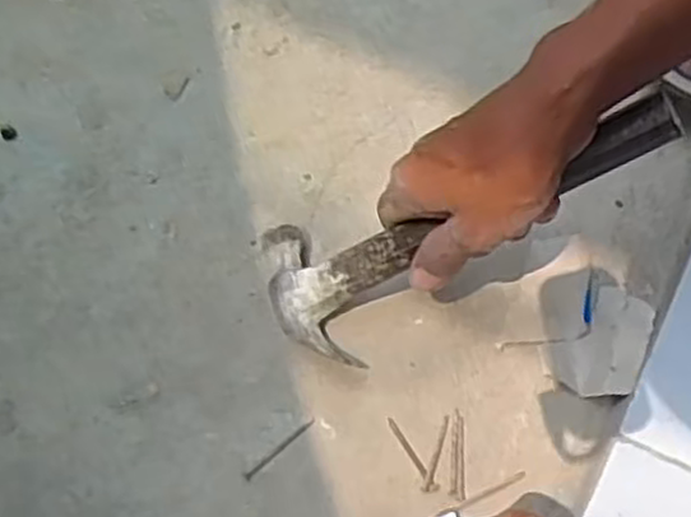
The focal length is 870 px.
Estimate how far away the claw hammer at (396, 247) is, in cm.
47.7
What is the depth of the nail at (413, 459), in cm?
50.2
